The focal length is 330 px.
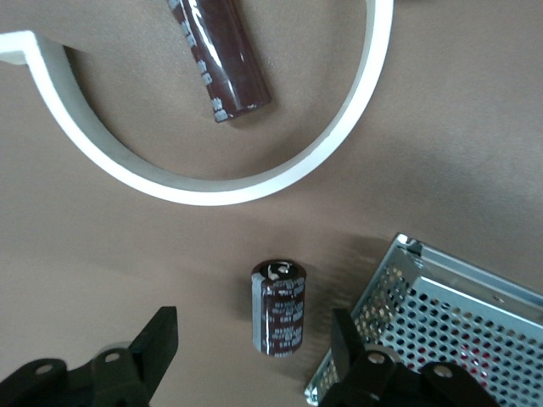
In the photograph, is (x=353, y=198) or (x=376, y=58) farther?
(x=353, y=198)

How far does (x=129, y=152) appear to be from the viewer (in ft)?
0.581

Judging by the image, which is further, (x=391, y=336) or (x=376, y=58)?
(x=391, y=336)

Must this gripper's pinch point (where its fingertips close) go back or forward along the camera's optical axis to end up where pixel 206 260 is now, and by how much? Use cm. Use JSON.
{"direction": "forward", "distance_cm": 3.3}

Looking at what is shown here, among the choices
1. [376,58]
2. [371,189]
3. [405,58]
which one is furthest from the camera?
[371,189]

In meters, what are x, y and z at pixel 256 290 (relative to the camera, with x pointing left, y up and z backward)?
(0.010, -0.045, -0.178)

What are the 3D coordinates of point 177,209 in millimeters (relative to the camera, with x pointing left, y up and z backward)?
(55, -2, -188)

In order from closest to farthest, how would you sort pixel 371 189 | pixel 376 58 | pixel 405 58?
pixel 376 58, pixel 405 58, pixel 371 189

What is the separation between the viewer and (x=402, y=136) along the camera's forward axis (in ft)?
0.559

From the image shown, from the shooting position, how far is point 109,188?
0.186 m

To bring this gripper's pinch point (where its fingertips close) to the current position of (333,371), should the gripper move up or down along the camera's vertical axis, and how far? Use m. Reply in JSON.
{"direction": "down", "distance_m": 0.037}

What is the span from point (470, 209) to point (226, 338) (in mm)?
166

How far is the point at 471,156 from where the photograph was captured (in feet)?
0.563

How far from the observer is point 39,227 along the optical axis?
0.196 meters

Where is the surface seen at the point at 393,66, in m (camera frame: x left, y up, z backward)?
(-0.058, 0.069, -0.161)

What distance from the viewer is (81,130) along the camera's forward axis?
154 mm

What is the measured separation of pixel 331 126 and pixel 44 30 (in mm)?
151

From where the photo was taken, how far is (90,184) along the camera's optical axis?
0.186m

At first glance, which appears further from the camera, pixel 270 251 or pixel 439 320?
pixel 270 251

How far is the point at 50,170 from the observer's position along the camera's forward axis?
0.185 meters

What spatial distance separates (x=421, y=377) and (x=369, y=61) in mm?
122

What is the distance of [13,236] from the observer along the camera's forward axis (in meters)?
0.198

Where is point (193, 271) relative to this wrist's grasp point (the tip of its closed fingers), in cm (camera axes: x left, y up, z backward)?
(3.9, 2.3, -3.6)

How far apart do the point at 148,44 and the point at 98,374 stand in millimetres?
147

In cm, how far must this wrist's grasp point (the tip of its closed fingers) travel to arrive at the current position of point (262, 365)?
7.0

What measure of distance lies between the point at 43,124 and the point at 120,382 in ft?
0.499

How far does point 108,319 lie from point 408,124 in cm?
21.7
